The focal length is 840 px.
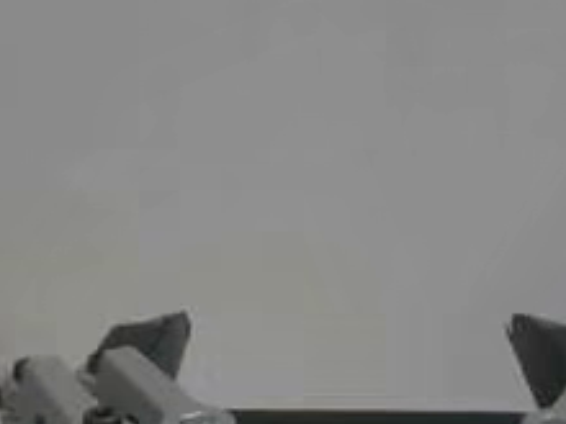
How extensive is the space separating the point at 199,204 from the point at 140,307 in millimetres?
92

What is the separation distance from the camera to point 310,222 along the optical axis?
572 millimetres

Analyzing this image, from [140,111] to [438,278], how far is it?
0.787 ft

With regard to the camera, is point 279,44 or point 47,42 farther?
point 47,42

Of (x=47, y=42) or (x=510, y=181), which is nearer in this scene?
(x=510, y=181)

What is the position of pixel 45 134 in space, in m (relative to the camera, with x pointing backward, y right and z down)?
(-0.634, -0.177, -0.059)

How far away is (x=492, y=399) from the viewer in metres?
0.551

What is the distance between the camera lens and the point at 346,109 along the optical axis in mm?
551

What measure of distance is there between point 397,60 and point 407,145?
0.055m

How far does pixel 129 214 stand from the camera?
61.9 cm

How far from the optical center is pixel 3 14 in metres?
0.630

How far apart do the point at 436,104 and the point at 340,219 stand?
0.100 metres

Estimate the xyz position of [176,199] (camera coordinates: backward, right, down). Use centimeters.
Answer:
(-60.4, -7.5, -1.0)

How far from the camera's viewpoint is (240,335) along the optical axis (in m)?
0.604

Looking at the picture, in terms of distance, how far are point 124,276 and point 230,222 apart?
0.096m

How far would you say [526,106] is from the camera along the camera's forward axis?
0.509 meters

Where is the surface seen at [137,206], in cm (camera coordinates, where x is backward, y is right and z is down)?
(-61.6, -10.4, -0.5)

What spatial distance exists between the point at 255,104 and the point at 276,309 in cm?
14.2

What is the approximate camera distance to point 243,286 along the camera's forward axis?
597 millimetres

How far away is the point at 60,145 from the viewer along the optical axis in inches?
24.85
